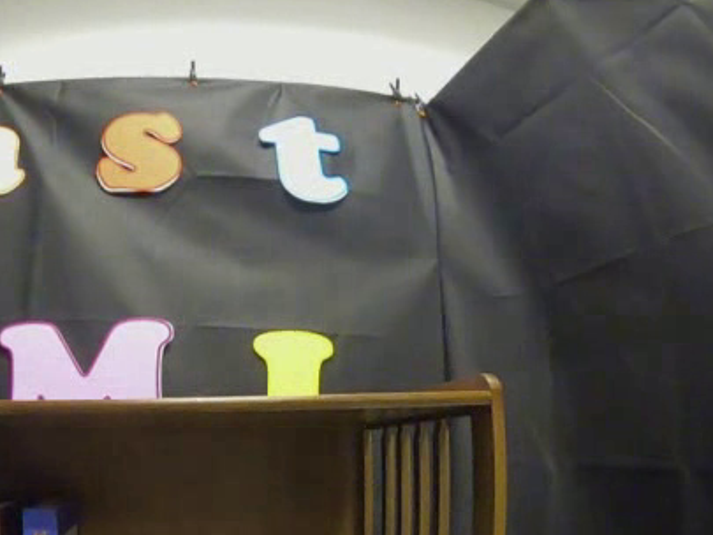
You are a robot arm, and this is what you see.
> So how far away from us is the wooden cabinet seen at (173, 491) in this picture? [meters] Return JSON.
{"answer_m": 0.67}
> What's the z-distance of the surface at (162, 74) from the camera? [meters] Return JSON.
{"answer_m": 1.48}
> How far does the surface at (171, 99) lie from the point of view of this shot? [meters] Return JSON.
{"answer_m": 1.42}
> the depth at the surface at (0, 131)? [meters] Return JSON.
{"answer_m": 1.21}
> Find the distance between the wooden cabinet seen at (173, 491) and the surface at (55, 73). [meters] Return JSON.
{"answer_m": 1.34}
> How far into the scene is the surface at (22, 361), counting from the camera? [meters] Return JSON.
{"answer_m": 0.95}
